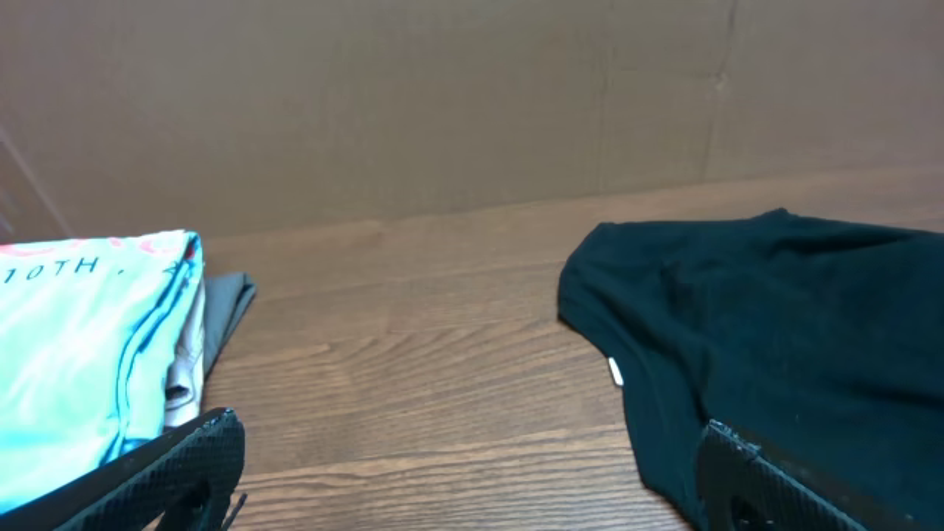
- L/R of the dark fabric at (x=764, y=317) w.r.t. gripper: right
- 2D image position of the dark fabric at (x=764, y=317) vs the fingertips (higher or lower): higher
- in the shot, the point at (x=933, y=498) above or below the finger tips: below
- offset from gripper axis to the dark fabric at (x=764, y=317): right 0.231 m; down 0.131 m
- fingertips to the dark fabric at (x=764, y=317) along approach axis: 0.253 m
